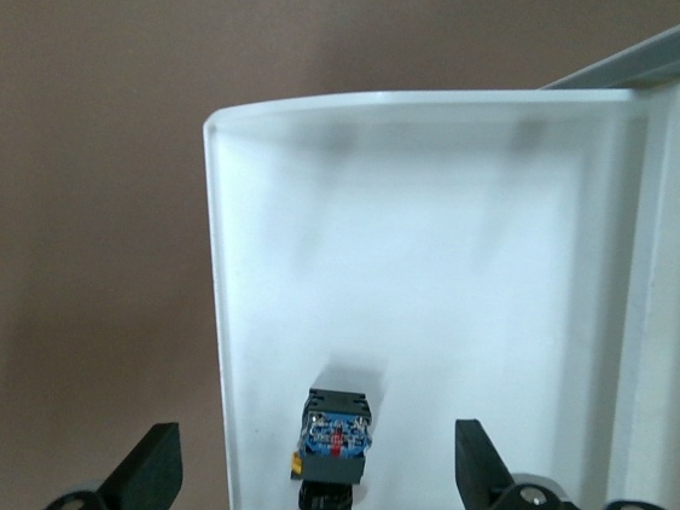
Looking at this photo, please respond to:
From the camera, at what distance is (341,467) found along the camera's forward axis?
243 mm

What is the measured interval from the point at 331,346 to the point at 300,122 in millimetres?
122

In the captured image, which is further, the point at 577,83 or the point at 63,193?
the point at 63,193

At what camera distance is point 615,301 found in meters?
0.256

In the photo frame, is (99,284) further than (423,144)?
Yes

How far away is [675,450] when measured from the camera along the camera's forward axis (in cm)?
22.0

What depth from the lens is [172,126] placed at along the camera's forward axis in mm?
377

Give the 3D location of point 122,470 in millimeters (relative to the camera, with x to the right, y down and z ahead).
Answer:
(-56, 55, 119)

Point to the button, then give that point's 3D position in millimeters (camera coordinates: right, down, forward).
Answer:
(336, 452), at (-2, 102, 240)

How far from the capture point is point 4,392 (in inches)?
15.77

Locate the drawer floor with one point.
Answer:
(443, 268)

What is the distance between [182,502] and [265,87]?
1.232 feet

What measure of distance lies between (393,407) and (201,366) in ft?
0.668

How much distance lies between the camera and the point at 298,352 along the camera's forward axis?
264 millimetres

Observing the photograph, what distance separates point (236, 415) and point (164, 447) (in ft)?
0.441

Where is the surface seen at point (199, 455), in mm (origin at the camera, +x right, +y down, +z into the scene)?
(-127, 181, 422)

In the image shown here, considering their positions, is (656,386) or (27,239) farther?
(27,239)

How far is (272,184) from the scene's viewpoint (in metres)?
0.246

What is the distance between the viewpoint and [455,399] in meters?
0.272
